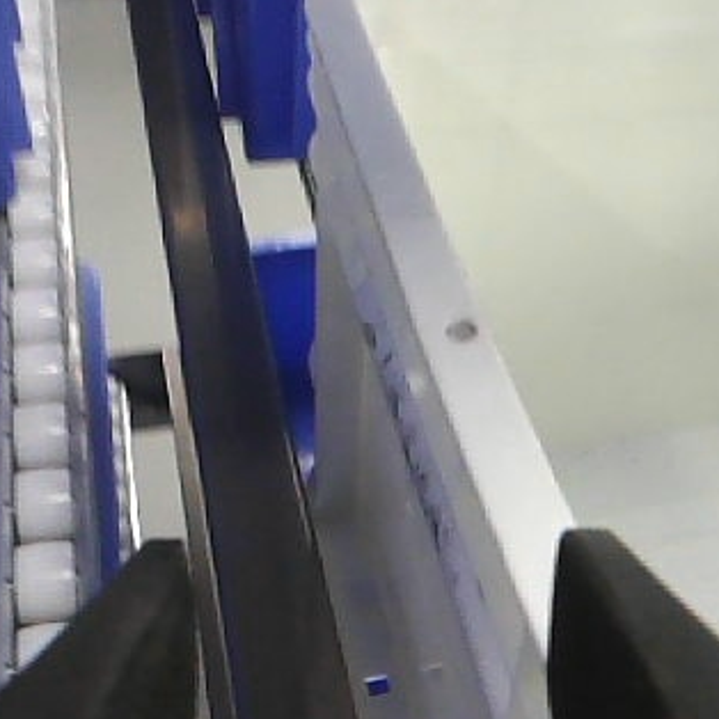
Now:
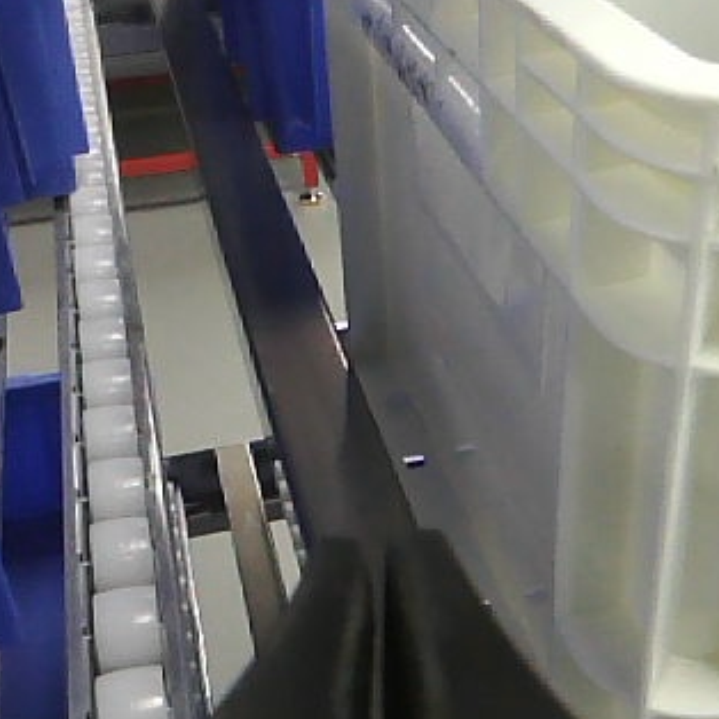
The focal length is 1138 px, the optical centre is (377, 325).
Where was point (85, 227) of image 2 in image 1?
[24, 260]
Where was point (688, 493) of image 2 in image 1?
out of view
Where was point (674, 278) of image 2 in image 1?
out of view
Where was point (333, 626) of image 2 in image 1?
on the gripper
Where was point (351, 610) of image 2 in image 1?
on the gripper
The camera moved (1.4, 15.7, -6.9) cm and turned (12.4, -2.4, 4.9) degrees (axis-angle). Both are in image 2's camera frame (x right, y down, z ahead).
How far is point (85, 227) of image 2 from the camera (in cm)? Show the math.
Match in image 1: (24, 260)
Lens distortion: small
Corrected for the turn = (24, 260) rotated by (-12.4, 2.4, -4.9) degrees = (78, 536)
Parallax in y = 536 − 227 = 309 px
Pixels from centre = 536 − 325 = 211 px
Depth = (focal length × move down − pixels from centre × move ahead) ÷ parallax = (1138 × 15.7 − 211 × (-6.9)) ÷ 309 = (17866.6 − (-1455.9)) ÷ 309 = 19322.5 ÷ 309 = 62.5 cm
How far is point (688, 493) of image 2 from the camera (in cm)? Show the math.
Match in image 1: out of view, so can't triangulate
Estimated depth ≈ 22.4 cm
